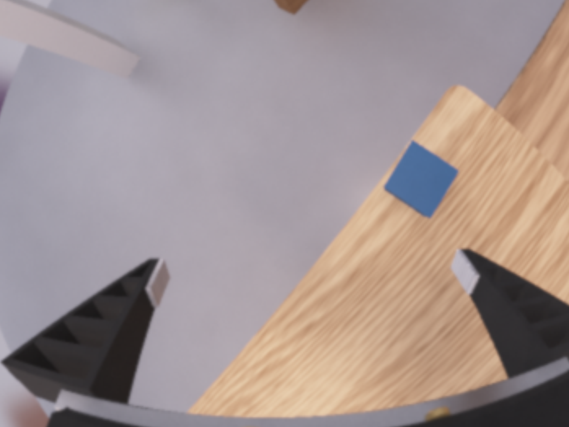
> Given pixel (287, 290) and the cube seen at (421, 180), return the one closer to the camera. Answer in a sentence.
In this photo, of pixel (287, 290) and the cube seen at (421, 180), the one closer to the camera is the cube seen at (421, 180).
> Can you tell if pixel (457, 315) is more than 0.4 meters away from the camera? Reply YES or NO.
NO
> What's the camera depth reading for pixel (194, 305)? Answer in a sentence.
From the lens, pixel (194, 305) is about 1.39 meters away.
> Which is closer: pixel (463, 343), pixel (126, 263)? Answer in a sentence.
Between pixel (463, 343) and pixel (126, 263), the one more in the foreground is pixel (463, 343).
> How far does the camera sit from pixel (118, 162)? Answer in a sentence.
The camera sees pixel (118, 162) at a depth of 1.56 meters.
